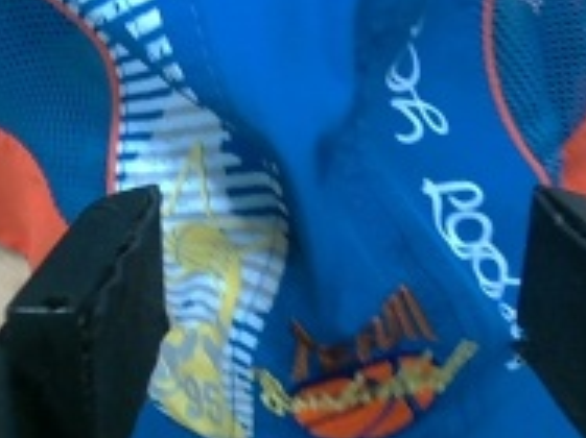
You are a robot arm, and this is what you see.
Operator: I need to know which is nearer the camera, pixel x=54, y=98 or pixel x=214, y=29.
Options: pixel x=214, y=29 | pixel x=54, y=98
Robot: pixel x=214, y=29
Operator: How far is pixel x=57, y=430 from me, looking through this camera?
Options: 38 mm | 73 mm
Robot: 73 mm
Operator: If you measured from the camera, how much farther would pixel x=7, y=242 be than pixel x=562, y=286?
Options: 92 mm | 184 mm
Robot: 92 mm
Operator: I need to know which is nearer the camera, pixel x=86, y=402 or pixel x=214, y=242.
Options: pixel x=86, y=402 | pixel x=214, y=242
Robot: pixel x=86, y=402
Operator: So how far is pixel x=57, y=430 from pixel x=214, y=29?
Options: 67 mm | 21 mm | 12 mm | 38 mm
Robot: 67 mm
